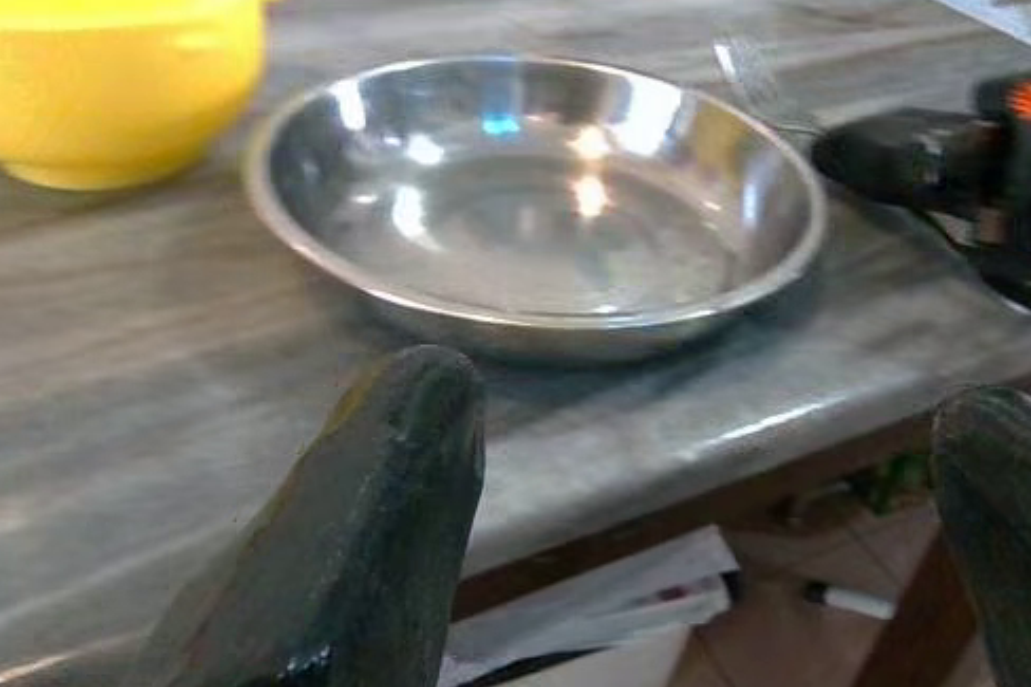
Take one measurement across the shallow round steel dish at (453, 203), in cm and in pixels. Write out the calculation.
Real size ≈ 15.7 cm
Opposite edges: (248, 193), (824, 223)
Apparent size = √((824 − 248)² + (223 − 193)²) = 577 px
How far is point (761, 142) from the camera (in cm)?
28.5
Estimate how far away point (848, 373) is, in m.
0.242
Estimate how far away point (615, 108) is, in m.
0.301
